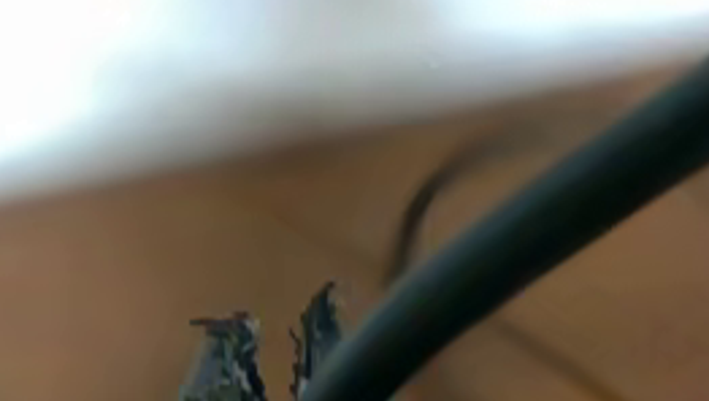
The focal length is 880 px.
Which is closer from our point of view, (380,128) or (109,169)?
(109,169)

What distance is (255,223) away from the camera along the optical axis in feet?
0.926

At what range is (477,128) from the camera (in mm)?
305

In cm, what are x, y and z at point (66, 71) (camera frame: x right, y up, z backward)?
(-8.8, 3.9, -25.8)

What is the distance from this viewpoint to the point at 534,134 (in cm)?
30.7

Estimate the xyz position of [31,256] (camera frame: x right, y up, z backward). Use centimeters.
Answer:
(-10.0, -1.7, -26.7)

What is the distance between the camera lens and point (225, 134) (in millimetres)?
288

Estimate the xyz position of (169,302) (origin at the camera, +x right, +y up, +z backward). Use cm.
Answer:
(-5.7, -3.0, -26.8)

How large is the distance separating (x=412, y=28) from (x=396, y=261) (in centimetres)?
7.6

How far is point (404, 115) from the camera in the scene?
11.93 inches

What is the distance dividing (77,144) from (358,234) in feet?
0.308

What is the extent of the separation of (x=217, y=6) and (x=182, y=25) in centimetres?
1.2

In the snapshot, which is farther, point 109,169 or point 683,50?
point 683,50

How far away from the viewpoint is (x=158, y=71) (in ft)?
0.879

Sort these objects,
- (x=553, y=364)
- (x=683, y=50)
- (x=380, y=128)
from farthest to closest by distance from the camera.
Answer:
(x=683, y=50), (x=380, y=128), (x=553, y=364)

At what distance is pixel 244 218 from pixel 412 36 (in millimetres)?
81

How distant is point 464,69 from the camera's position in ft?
1.006

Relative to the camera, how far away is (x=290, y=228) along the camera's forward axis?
28.3cm

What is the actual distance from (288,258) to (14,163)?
0.301ft

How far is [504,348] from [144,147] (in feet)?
0.417

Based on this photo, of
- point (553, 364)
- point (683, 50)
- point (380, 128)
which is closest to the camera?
point (553, 364)

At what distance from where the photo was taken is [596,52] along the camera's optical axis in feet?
1.040
